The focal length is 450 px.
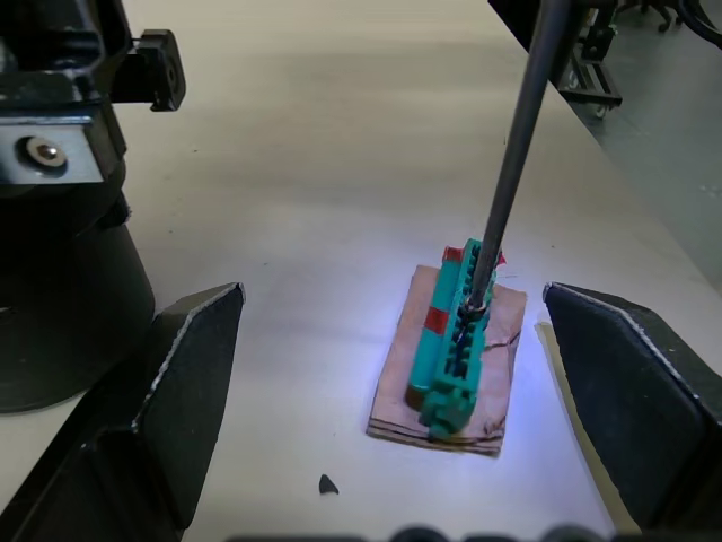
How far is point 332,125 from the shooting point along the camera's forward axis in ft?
0.650

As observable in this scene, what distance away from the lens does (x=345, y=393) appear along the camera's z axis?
0.102 m

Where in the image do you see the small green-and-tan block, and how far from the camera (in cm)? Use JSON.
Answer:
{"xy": [458, 350], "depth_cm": 9.7}

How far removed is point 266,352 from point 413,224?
6.5 cm

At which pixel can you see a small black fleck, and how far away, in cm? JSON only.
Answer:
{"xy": [326, 483], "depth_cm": 8.6}

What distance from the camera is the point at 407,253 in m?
0.135

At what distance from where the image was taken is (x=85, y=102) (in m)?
0.061

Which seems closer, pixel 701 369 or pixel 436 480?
pixel 701 369

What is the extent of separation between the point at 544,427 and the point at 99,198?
9.9 cm

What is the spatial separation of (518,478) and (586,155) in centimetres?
14.6

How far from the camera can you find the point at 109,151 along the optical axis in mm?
64

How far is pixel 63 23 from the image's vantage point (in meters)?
0.061

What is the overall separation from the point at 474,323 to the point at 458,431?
2.4 cm

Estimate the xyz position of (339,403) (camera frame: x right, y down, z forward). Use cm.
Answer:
(-0.5, 3.0, 10.0)

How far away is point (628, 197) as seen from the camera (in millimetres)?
159

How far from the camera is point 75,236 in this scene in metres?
0.075

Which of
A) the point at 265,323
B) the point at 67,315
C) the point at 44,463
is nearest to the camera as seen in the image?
the point at 44,463

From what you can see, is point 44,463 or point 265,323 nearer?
point 44,463

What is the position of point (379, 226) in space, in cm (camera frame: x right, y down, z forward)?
(0.6, -1.4, 14.5)
